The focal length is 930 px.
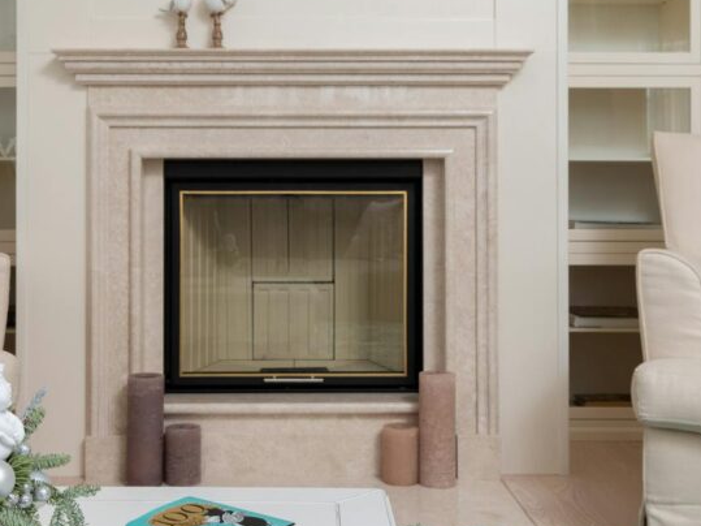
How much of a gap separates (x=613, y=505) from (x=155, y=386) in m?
1.25

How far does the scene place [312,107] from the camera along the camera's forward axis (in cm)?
269

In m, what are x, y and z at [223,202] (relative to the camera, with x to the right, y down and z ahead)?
(-0.39, -0.18, 2.81)

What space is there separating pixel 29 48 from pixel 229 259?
86 centimetres

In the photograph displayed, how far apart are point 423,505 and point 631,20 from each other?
1829 mm

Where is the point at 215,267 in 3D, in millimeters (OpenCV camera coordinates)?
(-414, 13, 2829)

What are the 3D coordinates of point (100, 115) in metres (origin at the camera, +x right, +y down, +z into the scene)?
(-0.73, -0.43, 2.66)

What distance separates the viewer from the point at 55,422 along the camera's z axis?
2694 millimetres

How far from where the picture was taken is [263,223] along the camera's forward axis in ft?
9.29

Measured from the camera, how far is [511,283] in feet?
9.14

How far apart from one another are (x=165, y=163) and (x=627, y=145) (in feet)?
5.12

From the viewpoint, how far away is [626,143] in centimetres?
319

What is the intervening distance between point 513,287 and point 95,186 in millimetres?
1260

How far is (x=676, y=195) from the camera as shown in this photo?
8.03ft

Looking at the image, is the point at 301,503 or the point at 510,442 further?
the point at 510,442

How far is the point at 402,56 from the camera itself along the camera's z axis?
104 inches

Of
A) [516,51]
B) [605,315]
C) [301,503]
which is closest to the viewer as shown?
[301,503]

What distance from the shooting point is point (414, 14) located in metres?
2.72

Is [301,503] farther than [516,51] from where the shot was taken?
No

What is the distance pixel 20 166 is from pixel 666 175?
1807 mm

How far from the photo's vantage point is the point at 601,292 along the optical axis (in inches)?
136

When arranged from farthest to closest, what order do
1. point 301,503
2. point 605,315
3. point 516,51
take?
point 605,315
point 516,51
point 301,503

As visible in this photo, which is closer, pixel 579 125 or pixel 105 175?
pixel 105 175
